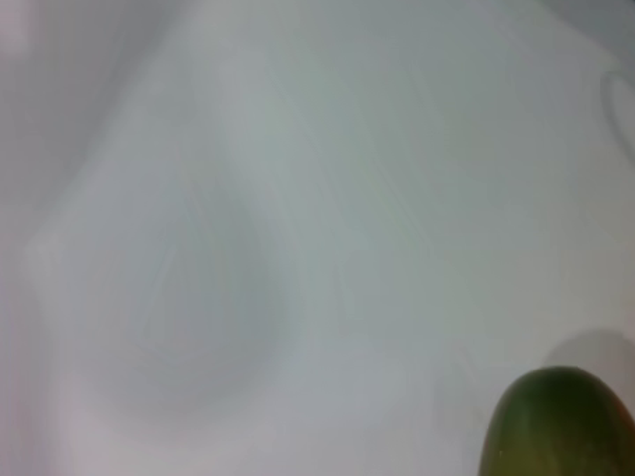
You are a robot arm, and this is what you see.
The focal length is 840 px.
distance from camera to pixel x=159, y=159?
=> 29.5 centimeters
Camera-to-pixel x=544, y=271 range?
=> 24.1 centimeters
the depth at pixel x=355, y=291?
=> 26.0 centimeters
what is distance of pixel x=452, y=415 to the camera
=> 24.3 centimeters
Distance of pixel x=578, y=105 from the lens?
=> 24.7 centimeters
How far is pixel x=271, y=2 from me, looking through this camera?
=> 29.0 centimeters
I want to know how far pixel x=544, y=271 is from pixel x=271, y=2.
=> 13.1 centimeters
